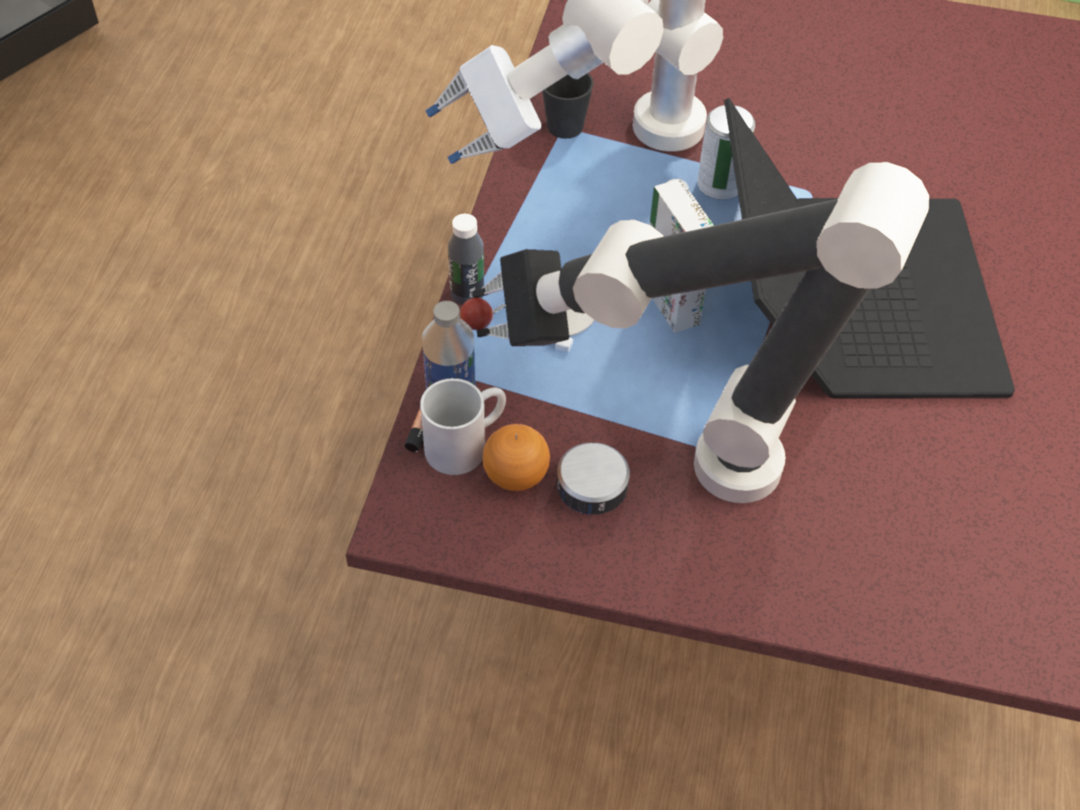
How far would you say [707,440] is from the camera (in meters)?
1.539

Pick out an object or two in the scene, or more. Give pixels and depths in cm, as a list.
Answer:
- ball (477, 313): 161.8 cm

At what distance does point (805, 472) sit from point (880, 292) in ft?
1.019

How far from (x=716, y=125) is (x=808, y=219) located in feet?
1.918

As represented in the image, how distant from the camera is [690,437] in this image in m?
1.654

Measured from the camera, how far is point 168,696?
82.38 inches

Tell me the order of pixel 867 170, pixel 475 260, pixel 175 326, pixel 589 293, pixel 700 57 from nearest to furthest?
pixel 867 170
pixel 589 293
pixel 475 260
pixel 700 57
pixel 175 326

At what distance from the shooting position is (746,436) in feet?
4.924

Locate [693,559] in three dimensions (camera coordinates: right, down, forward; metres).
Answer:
(0.177, 0.178, 1.550)

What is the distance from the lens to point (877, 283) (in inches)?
49.00

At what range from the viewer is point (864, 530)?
62.12 inches

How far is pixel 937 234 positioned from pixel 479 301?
2.201ft

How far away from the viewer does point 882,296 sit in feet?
5.848

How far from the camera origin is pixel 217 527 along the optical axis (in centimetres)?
227.8

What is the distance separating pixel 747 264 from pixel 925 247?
2.019ft

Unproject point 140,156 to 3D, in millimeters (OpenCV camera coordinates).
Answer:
(-837, -522, 2824)

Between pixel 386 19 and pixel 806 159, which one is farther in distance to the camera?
pixel 386 19
